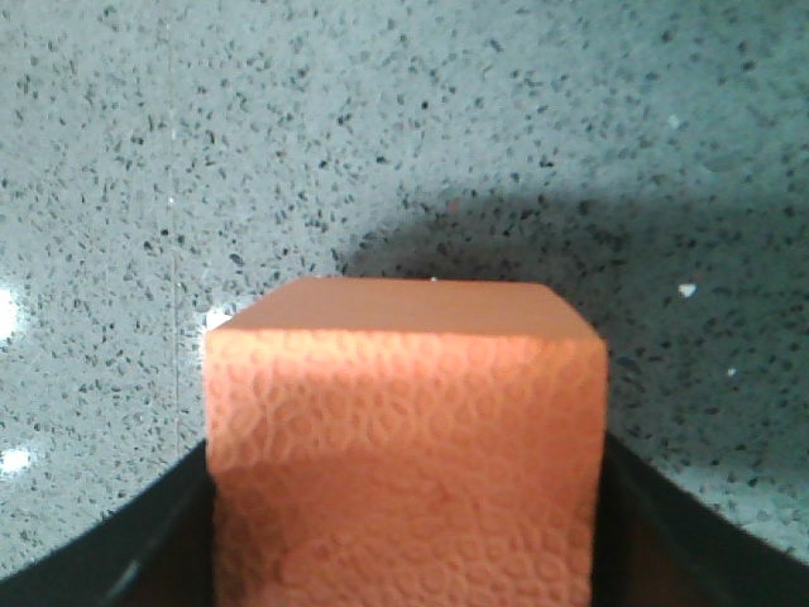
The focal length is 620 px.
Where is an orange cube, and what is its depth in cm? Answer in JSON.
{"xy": [406, 429], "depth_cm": 9.1}
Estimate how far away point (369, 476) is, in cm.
9.2
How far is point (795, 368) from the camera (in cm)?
14.5
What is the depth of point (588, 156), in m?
0.149
